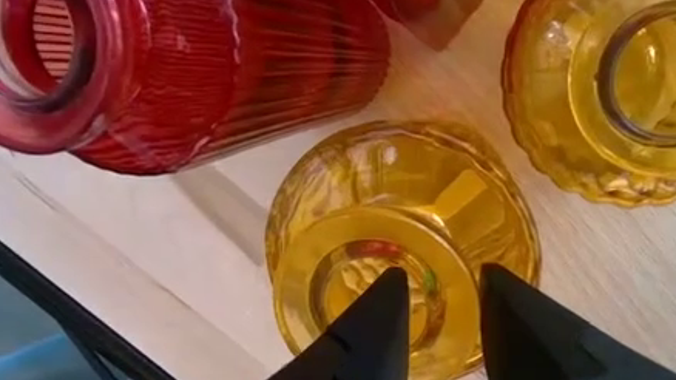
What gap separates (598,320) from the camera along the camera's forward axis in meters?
0.193

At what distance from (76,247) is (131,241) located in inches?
1.61

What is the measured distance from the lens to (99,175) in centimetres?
30.3

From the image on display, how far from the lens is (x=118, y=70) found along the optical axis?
77 millimetres

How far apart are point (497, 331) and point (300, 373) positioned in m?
0.038

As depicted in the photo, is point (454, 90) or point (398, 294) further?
point (454, 90)

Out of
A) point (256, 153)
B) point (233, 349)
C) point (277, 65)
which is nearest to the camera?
point (277, 65)

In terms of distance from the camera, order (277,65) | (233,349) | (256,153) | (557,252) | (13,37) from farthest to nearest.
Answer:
1. (233,349)
2. (256,153)
3. (557,252)
4. (277,65)
5. (13,37)

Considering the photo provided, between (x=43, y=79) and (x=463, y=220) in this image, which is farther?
(x=463, y=220)

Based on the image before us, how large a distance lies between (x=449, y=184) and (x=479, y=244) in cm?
1.6

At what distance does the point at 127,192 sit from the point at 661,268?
0.273m

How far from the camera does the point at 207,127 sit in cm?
9.2

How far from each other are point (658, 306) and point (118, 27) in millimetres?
203

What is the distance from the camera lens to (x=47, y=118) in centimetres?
8.1

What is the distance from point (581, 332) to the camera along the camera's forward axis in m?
0.068

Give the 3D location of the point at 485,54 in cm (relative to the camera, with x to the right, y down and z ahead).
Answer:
(5.8, -5.3, 19.3)

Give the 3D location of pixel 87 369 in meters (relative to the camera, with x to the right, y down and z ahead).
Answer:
(-0.160, 0.116, 0.337)

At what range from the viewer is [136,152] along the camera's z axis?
0.289ft

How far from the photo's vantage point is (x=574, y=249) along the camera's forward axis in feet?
0.615

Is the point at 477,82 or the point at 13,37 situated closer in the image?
the point at 13,37

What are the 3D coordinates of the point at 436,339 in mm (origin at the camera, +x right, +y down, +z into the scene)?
(22, 33, 107)

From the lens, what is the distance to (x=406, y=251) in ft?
0.342

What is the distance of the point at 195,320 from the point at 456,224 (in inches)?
9.26
